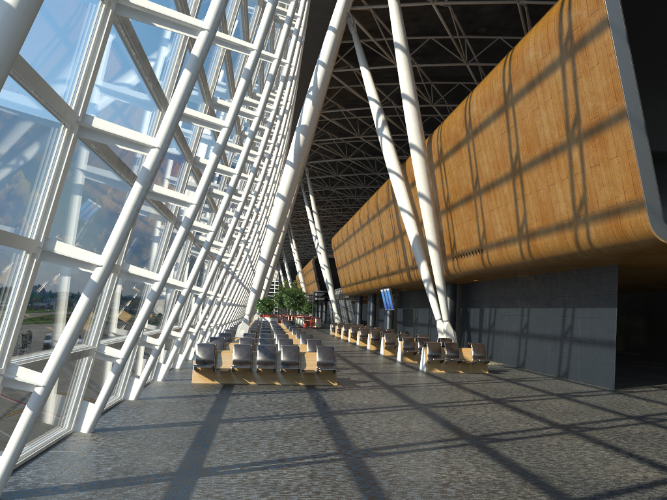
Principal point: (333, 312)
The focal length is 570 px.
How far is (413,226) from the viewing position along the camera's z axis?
22.9m

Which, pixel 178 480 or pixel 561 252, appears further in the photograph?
pixel 561 252

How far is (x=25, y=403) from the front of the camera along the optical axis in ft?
19.0

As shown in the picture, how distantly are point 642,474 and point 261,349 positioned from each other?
8471 mm

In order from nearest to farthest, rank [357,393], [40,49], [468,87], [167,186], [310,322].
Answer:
[40,49] < [167,186] < [357,393] < [468,87] < [310,322]

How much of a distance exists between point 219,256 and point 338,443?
689cm

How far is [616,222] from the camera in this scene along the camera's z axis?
10.9 metres

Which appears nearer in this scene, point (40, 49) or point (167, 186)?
point (40, 49)

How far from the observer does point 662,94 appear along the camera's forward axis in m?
16.4

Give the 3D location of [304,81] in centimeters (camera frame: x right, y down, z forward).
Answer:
(-157, -1249, 3108)

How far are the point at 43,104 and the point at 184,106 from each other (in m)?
1.13

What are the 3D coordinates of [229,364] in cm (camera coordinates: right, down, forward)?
(-234, 117, 1296)

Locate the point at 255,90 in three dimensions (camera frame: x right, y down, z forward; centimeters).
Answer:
(-229, -647, 1677)

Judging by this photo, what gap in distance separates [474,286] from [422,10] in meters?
15.9

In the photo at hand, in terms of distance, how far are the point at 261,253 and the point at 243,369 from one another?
7.97 metres

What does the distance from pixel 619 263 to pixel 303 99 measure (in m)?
24.5

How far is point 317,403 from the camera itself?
1042 centimetres

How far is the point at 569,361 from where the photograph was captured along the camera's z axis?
1599 centimetres

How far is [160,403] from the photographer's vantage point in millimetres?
9902

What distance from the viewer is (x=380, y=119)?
2370cm

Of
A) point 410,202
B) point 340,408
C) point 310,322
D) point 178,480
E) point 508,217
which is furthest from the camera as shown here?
point 310,322

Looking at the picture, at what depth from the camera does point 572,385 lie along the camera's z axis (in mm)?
14445

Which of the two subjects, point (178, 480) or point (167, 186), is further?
point (167, 186)
